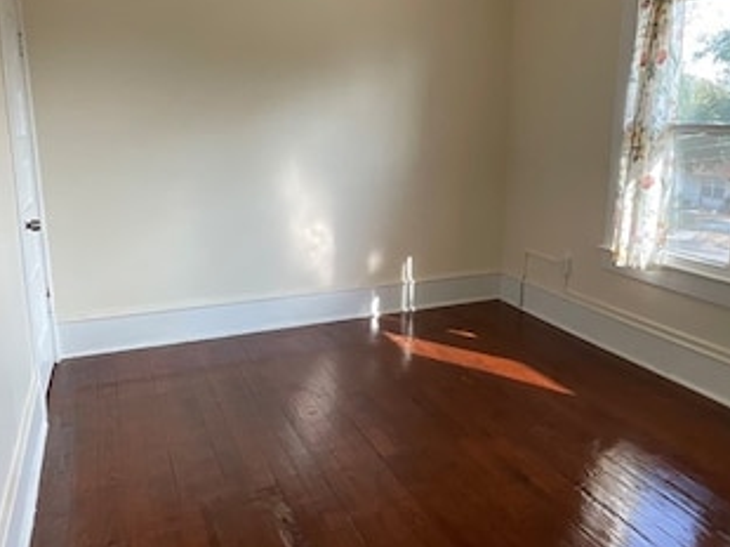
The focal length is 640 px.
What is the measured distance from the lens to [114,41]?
3.46m

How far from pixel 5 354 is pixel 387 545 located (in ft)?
4.61

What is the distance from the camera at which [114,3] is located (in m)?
3.42

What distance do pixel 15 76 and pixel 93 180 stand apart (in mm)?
719

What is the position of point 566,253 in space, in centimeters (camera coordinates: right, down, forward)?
(132, -14, 404)

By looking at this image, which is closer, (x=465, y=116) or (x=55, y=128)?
(x=55, y=128)

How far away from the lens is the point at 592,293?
3.84 meters

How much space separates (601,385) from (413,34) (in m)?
2.49

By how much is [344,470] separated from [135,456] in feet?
2.80

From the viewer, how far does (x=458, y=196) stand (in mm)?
4538

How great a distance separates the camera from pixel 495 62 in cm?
438

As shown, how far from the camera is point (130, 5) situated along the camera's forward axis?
345 centimetres

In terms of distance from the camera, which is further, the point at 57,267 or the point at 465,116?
the point at 465,116

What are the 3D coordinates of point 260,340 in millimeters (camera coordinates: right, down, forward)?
(-604, 395, 3994)

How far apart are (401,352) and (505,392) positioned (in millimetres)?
767

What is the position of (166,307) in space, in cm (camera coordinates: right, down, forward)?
(-113, 19, 390)

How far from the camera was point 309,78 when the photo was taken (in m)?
3.91

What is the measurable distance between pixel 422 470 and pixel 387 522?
0.35 metres

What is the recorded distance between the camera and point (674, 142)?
10.5 feet

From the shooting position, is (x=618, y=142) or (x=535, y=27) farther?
(x=535, y=27)

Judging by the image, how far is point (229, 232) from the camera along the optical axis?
3.93 meters
